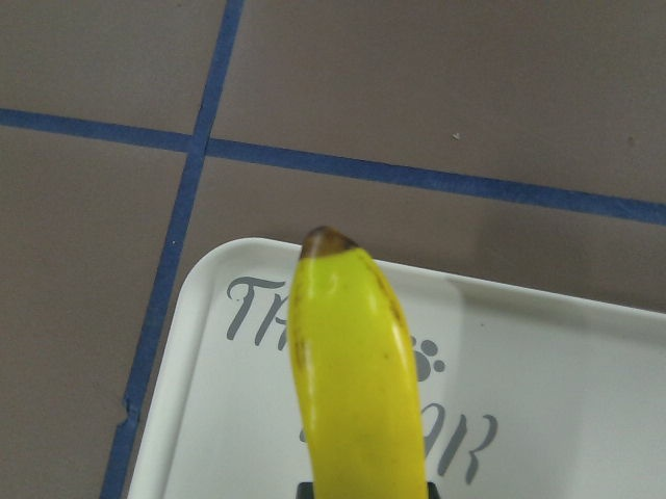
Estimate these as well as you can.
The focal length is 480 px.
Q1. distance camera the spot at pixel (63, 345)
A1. 24.0 centimetres

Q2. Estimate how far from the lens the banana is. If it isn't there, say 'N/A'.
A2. 13.7 centimetres

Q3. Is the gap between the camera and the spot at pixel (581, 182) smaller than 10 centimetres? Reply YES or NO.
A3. NO

